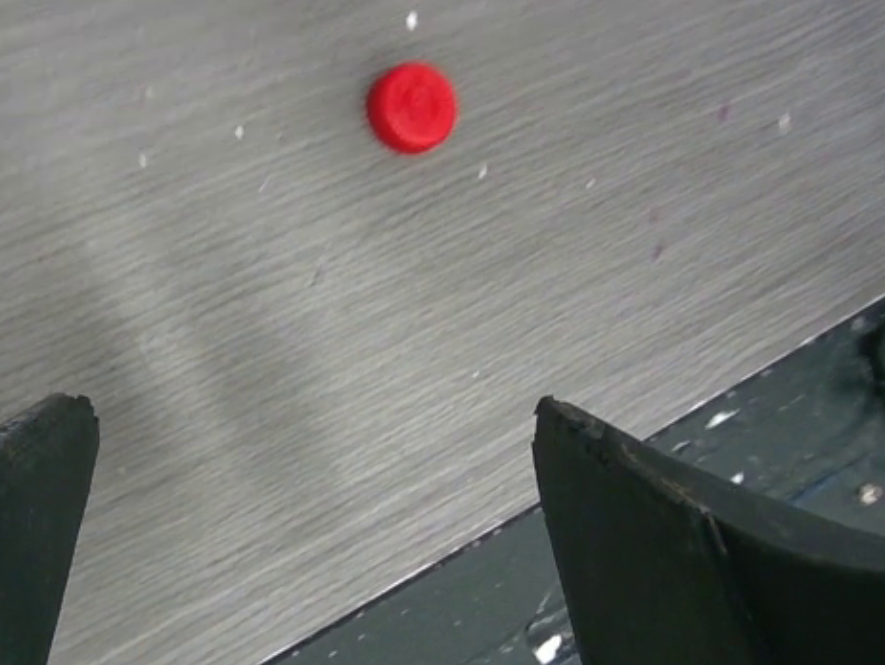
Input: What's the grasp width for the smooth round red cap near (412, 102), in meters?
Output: Maybe 0.032 meters.
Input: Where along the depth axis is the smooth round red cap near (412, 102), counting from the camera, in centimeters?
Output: It's 26.7 centimeters away.
